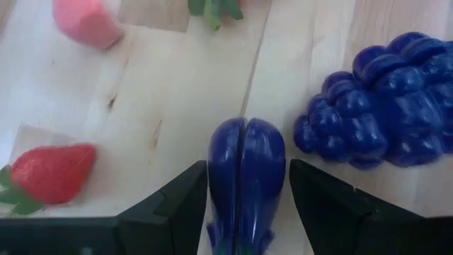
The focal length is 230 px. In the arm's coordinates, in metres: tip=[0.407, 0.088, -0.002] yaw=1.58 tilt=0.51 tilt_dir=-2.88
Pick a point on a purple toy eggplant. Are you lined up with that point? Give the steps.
Purple toy eggplant: pixel (245, 161)
Spot straight below the gripper: (249, 167)
Gap right in the picture ≈ -0.001 m
Gap up in the picture ≈ 0.002 m
Picture right, in the arm's axes = (cos(yaw), sin(yaw)) = (cos(1.58), sin(1.58)) = (-0.009, 1.000)
Picture up, in the arm's axes = (-sin(yaw), cos(yaw)) = (-1.000, -0.009)
Move = gap right × picture right + gap up × picture up = -0.001 × (-0.009, 1.000) + 0.002 × (-1.000, -0.009) = (-0.002, -0.001) m
Target = tip + move = (0.407, 0.088) + (-0.002, -0.001) = (0.405, 0.087) m
Length of the move = √((-0.002)² + (-0.001)²) = 0.002 m
Lined up (within 0.02 m)? 0.002 < 0.02, so yes
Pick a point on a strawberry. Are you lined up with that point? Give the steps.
Strawberry: pixel (43, 180)
Spot straight below the gripper: (249, 167)
Gap right in the picture ≈ -0.095 m
Gap up in the picture ≈ -0.007 m
Picture right, in the arm's axes = (cos(yaw), sin(yaw)) = (cos(1.58), sin(1.58)) = (-0.009, 1.000)
Picture up, in the arm's axes = (-sin(yaw), cos(yaw)) = (-1.000, -0.009)
Move = gap right × picture right + gap up × picture up = -0.095 × (-0.009, 1.000) + (-0.007) × (-1.000, -0.009) = (0.008, -0.095) m
Target = tip + move = (0.407, 0.088) + (0.008, -0.095) = (0.415, -0.007) m
Length of the move = √(0.008² + (-0.095)²) = 0.095 m
Lined up (within 0.02 m)? 0.095 ≥ 0.02, so no
